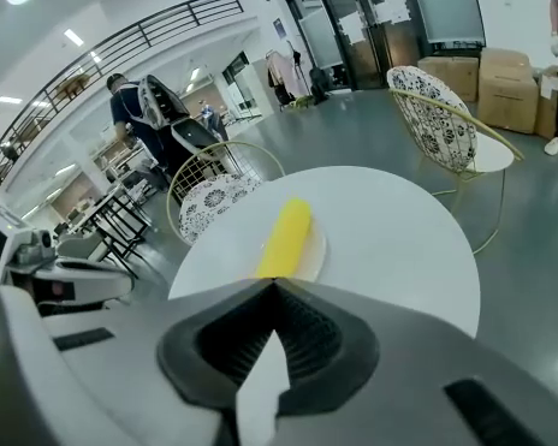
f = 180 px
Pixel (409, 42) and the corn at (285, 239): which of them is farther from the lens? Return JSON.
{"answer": "pixel (409, 42)"}
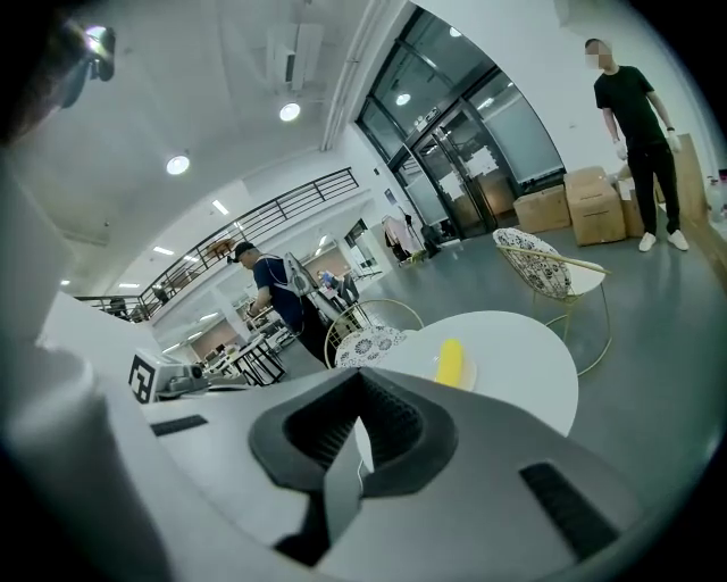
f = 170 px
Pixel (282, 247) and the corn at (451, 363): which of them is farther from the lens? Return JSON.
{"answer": "pixel (282, 247)"}
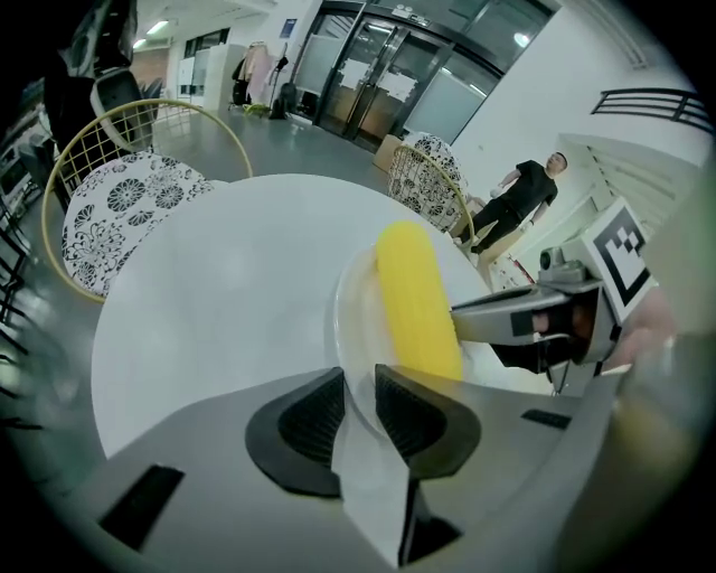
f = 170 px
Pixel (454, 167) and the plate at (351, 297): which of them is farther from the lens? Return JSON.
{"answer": "pixel (454, 167)"}
